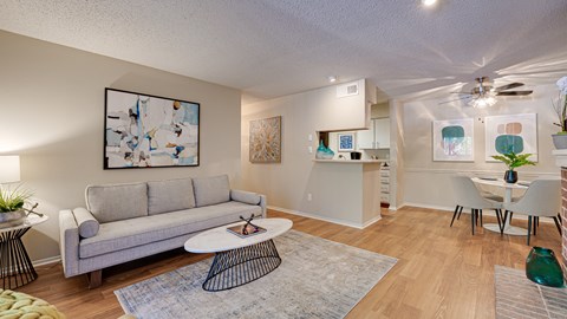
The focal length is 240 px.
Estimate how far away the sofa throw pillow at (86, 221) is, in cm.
211.2
